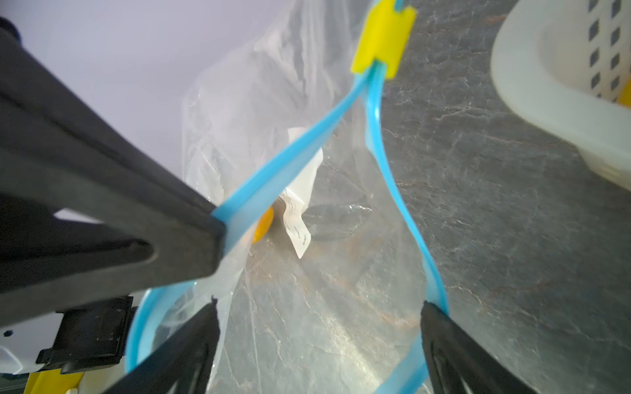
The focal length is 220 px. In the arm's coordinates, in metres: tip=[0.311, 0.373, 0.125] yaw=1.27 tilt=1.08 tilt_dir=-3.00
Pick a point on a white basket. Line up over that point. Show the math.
White basket: pixel (564, 97)
Spot straight below the gripper: (405, 310)
Offset right in the image ≈ 0.098 m
Offset up in the image ≈ 0.060 m
Image right, in the arm's axes = (cos(yaw), sin(yaw)) = (cos(1.27), sin(1.27)) = (0.296, 0.955)
Image up, in the arm's axes = (-sin(yaw), cos(yaw)) = (-0.955, 0.296)
Move = offset right · image right + offset up · image up = 0.098 · (0.296, 0.955) + 0.060 · (-0.955, 0.296) = (-0.028, 0.111) m
Target = tip + move = (0.311, 0.373) + (-0.028, 0.111) = (0.283, 0.484) m
Distance to move = √((-0.028)² + 0.111²) = 0.114 m
Lined up before moving (within 0.02 m)? 0.114 ≥ 0.02, so no
